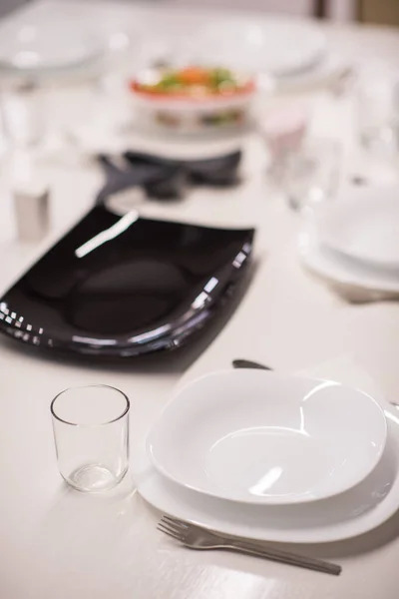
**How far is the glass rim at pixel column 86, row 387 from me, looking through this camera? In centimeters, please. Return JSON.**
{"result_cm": 121.4}

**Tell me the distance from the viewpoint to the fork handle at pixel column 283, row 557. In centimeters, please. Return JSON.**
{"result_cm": 110.1}

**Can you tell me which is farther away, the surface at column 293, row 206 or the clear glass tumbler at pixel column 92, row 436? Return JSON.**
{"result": "surface at column 293, row 206"}

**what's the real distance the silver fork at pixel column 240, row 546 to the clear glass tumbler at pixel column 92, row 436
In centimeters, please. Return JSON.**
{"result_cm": 17.3}

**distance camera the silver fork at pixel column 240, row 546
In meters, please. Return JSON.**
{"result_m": 1.108}

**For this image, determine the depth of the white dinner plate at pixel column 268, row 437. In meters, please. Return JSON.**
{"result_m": 1.222}

